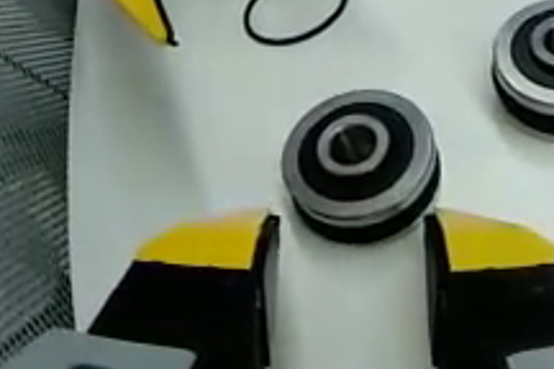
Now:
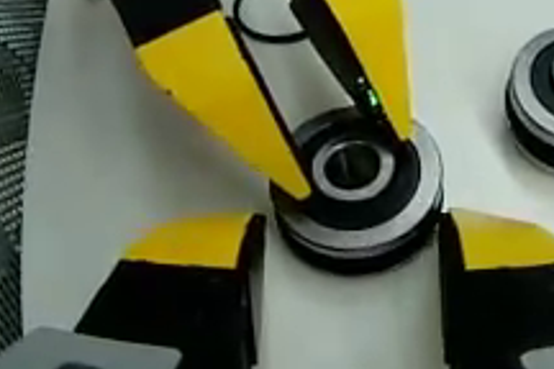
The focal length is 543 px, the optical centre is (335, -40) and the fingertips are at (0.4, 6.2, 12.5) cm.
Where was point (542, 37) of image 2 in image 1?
[521, 13]
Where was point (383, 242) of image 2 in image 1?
[384, 209]
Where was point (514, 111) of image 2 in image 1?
[498, 81]
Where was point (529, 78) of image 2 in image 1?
[510, 51]
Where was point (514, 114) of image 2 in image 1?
[498, 84]
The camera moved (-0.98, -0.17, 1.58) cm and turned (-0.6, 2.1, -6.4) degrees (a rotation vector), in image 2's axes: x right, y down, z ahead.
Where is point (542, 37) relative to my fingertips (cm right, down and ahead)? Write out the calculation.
In image 1: (521, 13)
Lens distortion: too large to triangulate
Depth ≈ 14.3 cm
Right of the camera ≈ 5.8 cm
Down from the camera ≈ 2.2 cm
From the fingertips = (right, down, depth) - fingertips = (5.8, 2.2, 14.3) - (0.4, 6.2, 12.5) = (5.4, -4.0, 1.8) cm
Would the fingertips close on that exact spot? no
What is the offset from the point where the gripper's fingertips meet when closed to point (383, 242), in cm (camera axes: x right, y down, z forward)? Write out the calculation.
In image 1: (384, 209)
Lens distortion: large, but it mostly cancels out here
Corrected for the turn = (384, 209) rotated by (0.6, -2.1, 6.4) degrees = (336, 205)
Shift in x = 336 - 383 = -47 px
Pixels from centre = 336 - 335 = 1 px
Depth = (focal length × move right - pixels from centre × move ahead) / shift = (543 × (-0.98) - 1 × 1.58) / (-47) = (-532.14 - 1.58) / (-47) = -533.72 / (-47) = 11.4 cm
Right of the camera ≈ 1.1 cm
Down from the camera ≈ 6.6 cm
From the fingertips = (right, down, depth) - fingertips = (1.1, 6.6, 11.4) - (0.4, 6.2, 12.5) = (0.7, 0.4, -1.1) cm
Would the fingertips close on that exact spot? yes
